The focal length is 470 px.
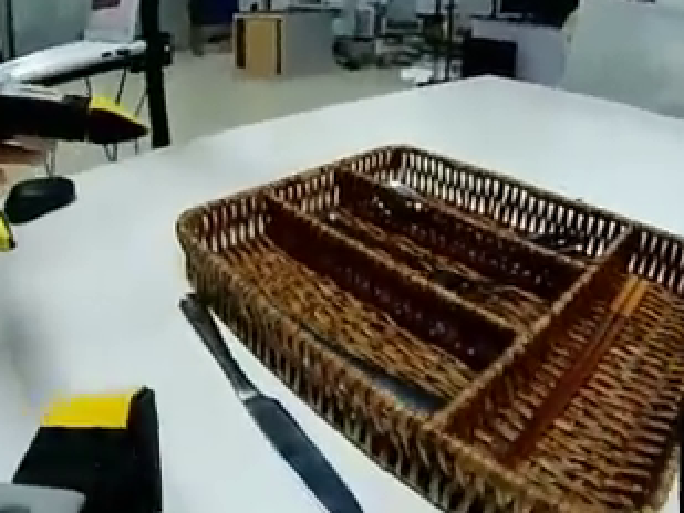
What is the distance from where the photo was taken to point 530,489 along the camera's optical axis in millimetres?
144

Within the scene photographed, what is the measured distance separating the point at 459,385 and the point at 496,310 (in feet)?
0.246

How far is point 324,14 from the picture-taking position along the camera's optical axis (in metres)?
4.585

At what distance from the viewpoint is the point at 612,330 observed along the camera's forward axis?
0.268 metres

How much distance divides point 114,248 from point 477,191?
346 mm

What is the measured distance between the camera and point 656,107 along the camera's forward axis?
856 millimetres

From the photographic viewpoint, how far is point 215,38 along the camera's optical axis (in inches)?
218.24

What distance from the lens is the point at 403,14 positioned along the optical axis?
4.829 metres

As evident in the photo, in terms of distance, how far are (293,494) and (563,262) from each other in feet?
0.708

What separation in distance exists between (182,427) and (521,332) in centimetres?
19.0

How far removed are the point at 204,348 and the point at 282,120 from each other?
0.548 metres

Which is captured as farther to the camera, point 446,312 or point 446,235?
point 446,235

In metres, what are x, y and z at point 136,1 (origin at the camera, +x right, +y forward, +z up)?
(-0.315, 0.564, 0.356)

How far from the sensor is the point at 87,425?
0.295 ft

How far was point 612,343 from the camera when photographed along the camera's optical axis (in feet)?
0.863

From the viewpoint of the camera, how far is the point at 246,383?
10.56 inches

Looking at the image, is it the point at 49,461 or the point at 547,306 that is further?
the point at 547,306

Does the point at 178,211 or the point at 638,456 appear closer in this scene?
the point at 638,456

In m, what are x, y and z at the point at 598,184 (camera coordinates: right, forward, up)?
(0.305, 0.496, 0.082)

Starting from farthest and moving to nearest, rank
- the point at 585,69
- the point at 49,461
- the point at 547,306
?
the point at 585,69, the point at 547,306, the point at 49,461

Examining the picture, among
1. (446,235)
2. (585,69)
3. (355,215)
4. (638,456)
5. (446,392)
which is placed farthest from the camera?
(585,69)

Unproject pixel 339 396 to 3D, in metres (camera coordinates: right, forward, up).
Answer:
(-0.002, 0.223, -0.069)

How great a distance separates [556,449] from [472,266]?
0.557ft
